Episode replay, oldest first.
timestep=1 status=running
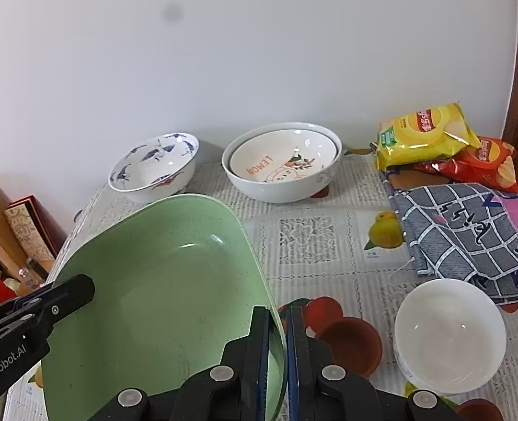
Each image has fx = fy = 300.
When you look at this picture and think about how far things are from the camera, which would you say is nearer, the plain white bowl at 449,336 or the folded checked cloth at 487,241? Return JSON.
{"answer": "plain white bowl"}

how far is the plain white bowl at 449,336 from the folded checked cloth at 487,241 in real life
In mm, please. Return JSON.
{"answer_mm": 153}

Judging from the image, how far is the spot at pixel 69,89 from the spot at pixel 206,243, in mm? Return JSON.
{"answer_mm": 606}

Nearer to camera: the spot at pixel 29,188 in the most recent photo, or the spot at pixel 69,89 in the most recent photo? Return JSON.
{"answer": "spot at pixel 69,89 in the most recent photo"}

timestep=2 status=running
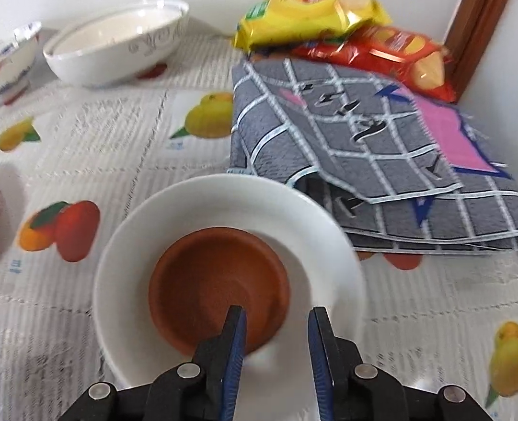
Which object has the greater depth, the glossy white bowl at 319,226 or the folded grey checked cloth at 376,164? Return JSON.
{"answer": "folded grey checked cloth"}

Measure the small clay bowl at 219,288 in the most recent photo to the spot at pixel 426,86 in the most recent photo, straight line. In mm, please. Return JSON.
{"answer_mm": 300}

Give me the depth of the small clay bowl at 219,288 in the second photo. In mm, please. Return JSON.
{"answer_mm": 149}

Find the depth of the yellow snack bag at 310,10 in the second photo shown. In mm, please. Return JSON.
{"answer_mm": 281}

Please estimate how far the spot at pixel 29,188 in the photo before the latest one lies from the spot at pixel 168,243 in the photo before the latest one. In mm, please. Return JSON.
{"answer_mm": 831}

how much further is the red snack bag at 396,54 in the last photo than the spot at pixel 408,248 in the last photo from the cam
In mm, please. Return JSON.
{"answer_mm": 87}

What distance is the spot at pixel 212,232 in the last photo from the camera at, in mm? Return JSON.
{"answer_mm": 157}

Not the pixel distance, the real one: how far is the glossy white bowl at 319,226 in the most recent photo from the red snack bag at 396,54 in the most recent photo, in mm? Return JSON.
{"answer_mm": 270}

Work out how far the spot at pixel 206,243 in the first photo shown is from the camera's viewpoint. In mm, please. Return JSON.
{"answer_mm": 173}

